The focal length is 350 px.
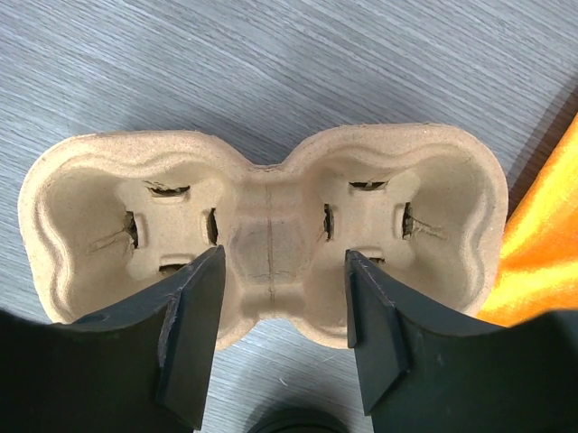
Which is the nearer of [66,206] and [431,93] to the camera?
[66,206]

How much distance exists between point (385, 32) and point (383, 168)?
94 millimetres

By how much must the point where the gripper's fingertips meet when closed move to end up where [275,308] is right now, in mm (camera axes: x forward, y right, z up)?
(19, -5, -26)

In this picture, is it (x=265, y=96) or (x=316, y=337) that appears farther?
(x=265, y=96)

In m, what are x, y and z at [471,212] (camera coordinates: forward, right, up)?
(0.164, 0.085, 0.002)

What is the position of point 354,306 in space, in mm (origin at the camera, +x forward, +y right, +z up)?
(126, 23, -32)

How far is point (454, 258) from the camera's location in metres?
0.173

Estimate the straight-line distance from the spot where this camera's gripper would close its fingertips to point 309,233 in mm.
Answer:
23

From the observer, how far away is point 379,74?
20.7cm

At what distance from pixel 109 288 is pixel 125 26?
0.143 metres

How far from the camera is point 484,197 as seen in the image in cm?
16.1

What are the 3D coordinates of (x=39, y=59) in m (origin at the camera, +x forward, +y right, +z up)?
(0.197, -0.142, 0.089)

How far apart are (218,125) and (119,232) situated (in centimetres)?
8.2

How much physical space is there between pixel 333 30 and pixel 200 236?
14.0cm

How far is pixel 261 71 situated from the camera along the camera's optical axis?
20.4cm

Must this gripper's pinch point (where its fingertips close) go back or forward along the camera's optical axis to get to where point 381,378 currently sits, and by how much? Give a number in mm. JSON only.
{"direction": "back", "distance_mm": 59}

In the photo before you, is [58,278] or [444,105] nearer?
[58,278]

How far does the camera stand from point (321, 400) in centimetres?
26.0

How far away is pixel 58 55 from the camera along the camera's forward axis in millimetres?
197

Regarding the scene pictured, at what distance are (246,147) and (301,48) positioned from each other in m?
0.065

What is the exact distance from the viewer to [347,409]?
0.862 feet

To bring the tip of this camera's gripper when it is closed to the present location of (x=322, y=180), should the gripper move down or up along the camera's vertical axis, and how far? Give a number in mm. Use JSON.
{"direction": "up", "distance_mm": 36}

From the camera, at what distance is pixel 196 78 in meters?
0.203

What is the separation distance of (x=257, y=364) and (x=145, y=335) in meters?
0.200

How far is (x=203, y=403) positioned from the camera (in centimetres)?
11.5
